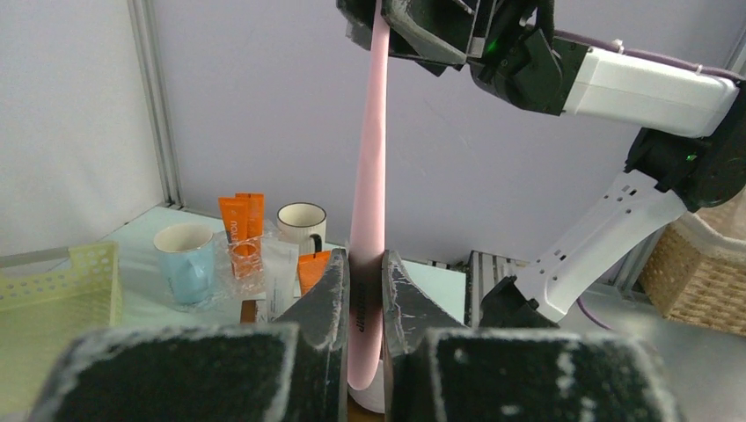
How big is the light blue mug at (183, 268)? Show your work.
True size: about 12.6 cm
Edge pixels: (183, 223), (183, 303)
Apparent size = 303 - 223 = 80 px
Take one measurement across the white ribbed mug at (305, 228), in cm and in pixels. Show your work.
True size: about 8.1 cm
Edge pixels: (279, 228), (325, 228)
Apparent size = 325 - 279 = 46 px
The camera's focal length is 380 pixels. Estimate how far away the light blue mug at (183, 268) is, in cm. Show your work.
Distance = focal length * true size / apparent size = 380 * 12.6 / 80 = 59.9 cm
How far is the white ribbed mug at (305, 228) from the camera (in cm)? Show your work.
Distance = focal length * true size / apparent size = 380 * 8.1 / 46 = 66.9 cm
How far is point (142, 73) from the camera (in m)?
0.779
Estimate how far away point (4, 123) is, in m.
0.559
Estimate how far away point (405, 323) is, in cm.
7.6
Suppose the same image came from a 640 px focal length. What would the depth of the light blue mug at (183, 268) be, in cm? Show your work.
Distance = focal length * true size / apparent size = 640 * 12.6 / 80 = 100.8 cm
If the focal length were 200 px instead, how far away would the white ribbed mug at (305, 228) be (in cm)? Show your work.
Distance = focal length * true size / apparent size = 200 * 8.1 / 46 = 35.2 cm
